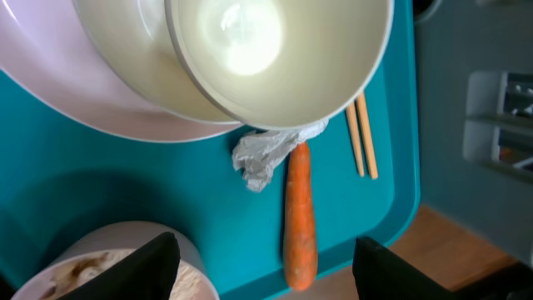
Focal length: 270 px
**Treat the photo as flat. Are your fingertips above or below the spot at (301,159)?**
below

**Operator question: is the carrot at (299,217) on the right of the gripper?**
yes

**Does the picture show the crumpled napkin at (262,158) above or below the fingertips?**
above

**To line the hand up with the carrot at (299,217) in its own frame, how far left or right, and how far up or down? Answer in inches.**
1.0 to the right / 2.5 down

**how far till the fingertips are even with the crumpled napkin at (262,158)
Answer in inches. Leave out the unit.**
2.6

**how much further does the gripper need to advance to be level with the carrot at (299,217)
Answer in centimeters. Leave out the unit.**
9.0

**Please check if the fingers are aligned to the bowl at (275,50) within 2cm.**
no

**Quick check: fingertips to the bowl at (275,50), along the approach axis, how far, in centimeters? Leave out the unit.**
10.6

